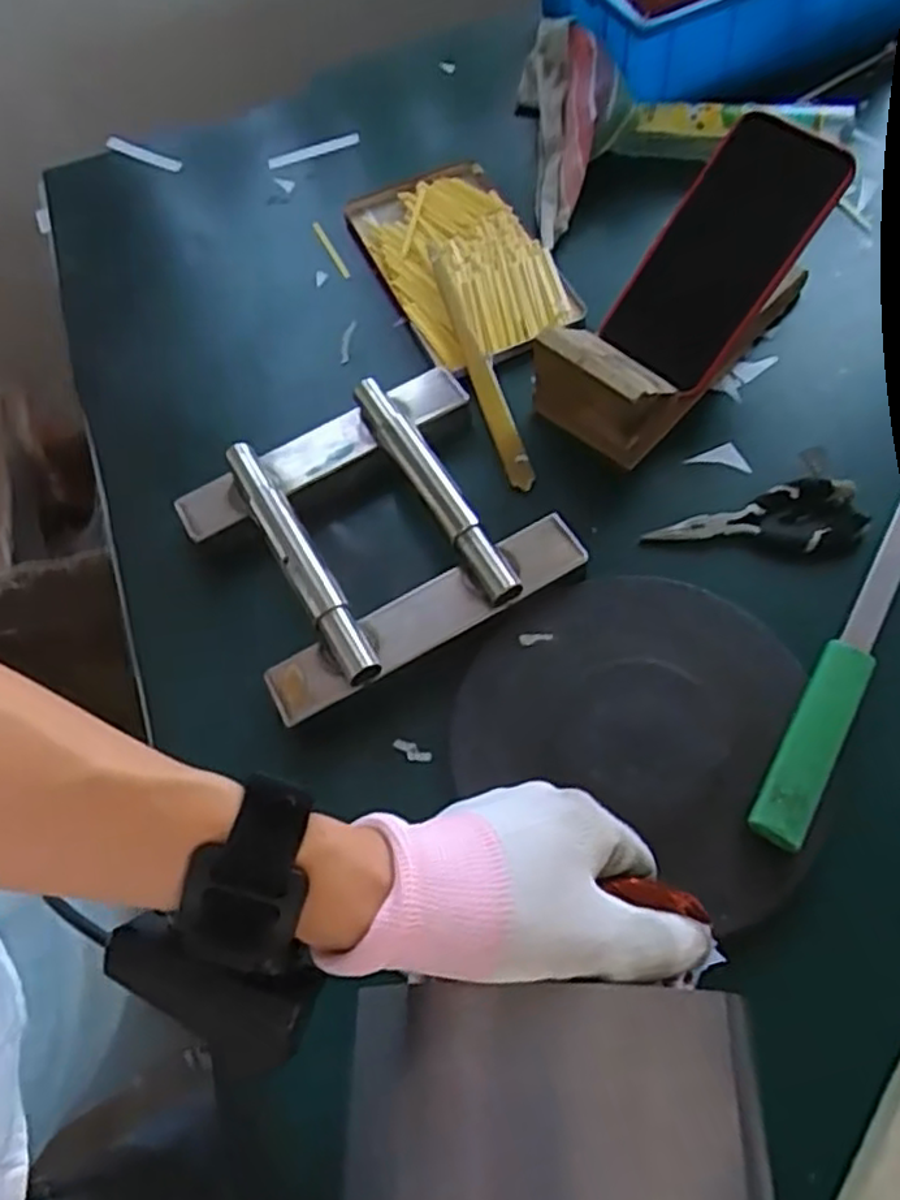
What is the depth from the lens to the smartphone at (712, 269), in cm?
52.4
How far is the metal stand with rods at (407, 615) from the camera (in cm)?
50.8
